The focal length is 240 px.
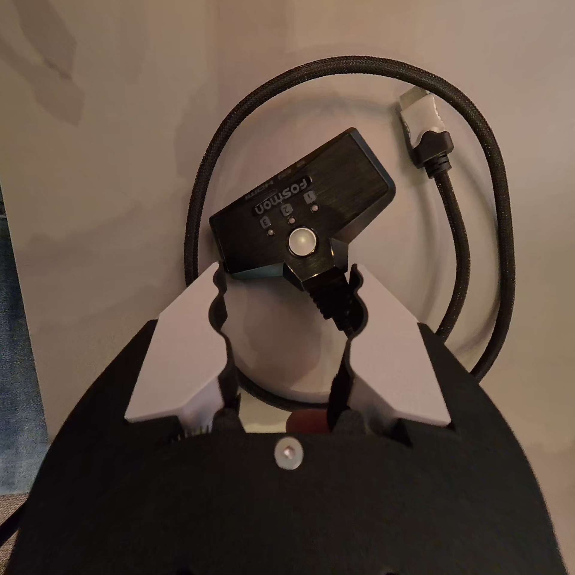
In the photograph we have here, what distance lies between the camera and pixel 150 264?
0.15 metres

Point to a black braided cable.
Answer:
(466, 249)

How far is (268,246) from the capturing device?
13.1 cm

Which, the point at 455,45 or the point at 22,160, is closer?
the point at 22,160

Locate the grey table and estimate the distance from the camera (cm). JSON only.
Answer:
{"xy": [109, 186], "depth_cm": 14.6}

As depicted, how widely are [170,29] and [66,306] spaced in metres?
0.18

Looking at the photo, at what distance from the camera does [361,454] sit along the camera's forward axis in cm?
4.9

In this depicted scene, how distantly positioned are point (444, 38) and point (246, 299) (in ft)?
0.72

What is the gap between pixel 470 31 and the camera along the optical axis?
0.16m

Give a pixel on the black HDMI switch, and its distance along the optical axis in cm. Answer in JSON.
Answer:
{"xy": [300, 205], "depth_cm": 12.6}

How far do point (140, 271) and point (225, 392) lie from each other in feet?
0.38

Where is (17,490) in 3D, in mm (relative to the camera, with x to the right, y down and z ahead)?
(-219, 164, 196)

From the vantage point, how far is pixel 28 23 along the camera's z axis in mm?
135

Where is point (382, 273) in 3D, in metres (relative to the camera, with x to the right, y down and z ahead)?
(0.066, -0.010, 0.169)

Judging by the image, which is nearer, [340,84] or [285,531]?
[285,531]

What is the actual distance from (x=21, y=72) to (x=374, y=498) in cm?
24.9

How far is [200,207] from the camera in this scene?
137 mm

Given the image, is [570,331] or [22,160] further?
[570,331]

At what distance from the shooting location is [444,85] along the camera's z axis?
14.2cm

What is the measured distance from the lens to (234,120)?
0.428ft
